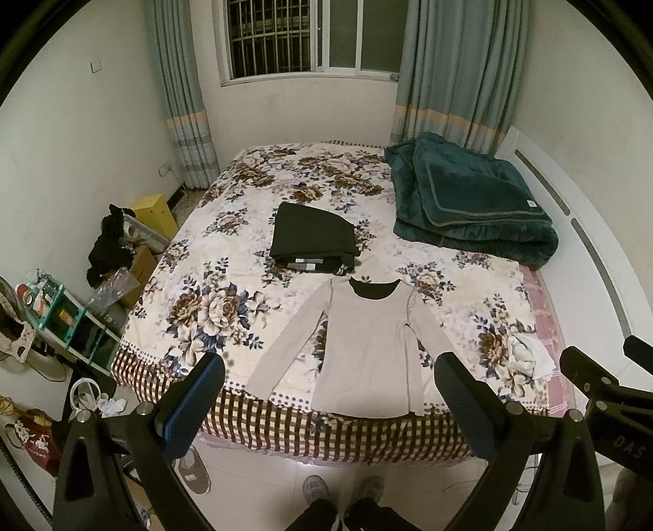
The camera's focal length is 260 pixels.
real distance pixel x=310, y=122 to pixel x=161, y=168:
54 inches
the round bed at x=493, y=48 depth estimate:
not in the image
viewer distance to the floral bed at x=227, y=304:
33 inches
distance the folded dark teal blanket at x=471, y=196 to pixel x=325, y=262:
26 inches
